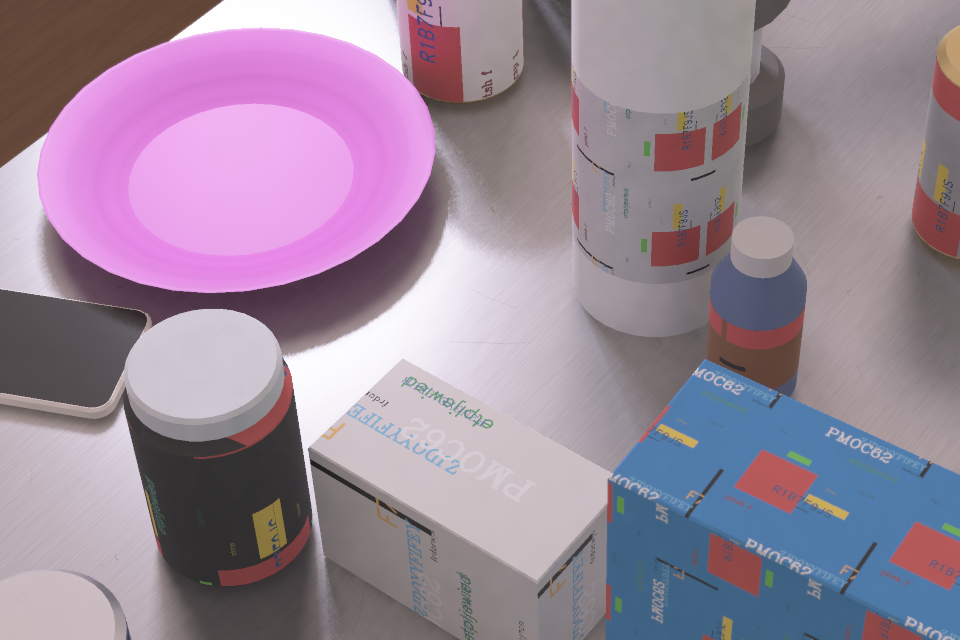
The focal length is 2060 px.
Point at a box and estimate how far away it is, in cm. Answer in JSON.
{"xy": [463, 512], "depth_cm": 91.0}
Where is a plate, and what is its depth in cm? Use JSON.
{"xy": [236, 160], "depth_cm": 119.5}
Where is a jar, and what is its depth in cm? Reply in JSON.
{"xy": [218, 446], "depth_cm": 91.2}
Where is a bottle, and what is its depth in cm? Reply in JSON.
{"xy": [758, 305], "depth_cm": 100.1}
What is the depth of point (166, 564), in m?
1.00
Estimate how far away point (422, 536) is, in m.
0.92
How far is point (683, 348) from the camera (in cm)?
108.5
